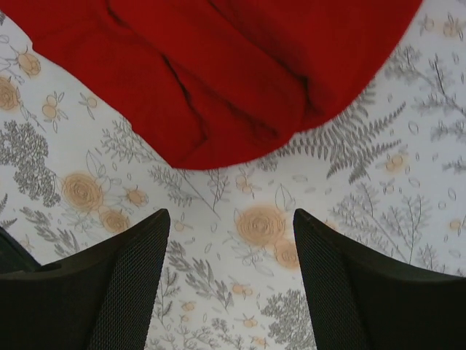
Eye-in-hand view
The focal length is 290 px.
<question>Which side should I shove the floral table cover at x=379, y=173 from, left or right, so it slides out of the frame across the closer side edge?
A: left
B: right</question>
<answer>A</answer>
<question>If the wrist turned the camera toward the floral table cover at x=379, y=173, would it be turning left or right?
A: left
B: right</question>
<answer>B</answer>
